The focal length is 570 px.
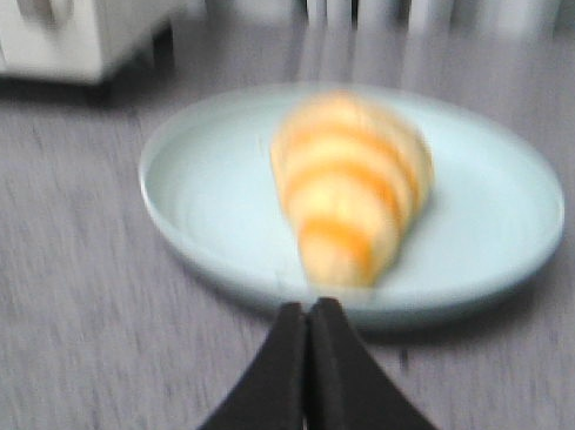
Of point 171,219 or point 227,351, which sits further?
point 171,219

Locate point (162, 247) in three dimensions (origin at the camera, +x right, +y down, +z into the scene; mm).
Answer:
(-57, 15, 268)

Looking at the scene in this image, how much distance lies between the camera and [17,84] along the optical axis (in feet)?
1.321

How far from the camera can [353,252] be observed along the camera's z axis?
0.751ft

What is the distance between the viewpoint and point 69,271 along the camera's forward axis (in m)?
0.250

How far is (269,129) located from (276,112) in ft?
0.043

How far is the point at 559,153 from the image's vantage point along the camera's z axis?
14.60 inches

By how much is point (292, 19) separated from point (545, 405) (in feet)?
1.764

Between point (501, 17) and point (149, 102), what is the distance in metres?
0.423

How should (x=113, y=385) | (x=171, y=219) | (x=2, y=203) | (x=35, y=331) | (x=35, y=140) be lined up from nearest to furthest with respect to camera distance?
(x=113, y=385), (x=35, y=331), (x=171, y=219), (x=2, y=203), (x=35, y=140)

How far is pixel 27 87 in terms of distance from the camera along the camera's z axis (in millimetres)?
406

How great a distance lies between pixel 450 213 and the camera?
295mm

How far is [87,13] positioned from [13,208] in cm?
13.0

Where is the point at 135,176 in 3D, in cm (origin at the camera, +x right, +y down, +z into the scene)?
(-8.4, -2.1, 32.4)

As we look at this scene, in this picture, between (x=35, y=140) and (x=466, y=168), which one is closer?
(x=466, y=168)

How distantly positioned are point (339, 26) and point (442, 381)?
498 mm

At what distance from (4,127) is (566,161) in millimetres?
354

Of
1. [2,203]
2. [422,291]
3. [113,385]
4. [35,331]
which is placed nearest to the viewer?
[113,385]

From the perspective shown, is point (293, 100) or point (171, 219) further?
point (293, 100)

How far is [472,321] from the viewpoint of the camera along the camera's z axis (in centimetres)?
23.2

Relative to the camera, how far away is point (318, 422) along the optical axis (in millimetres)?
88

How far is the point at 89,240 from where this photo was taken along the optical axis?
271 millimetres

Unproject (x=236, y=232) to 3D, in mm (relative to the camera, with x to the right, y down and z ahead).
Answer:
(-24, 8, 277)
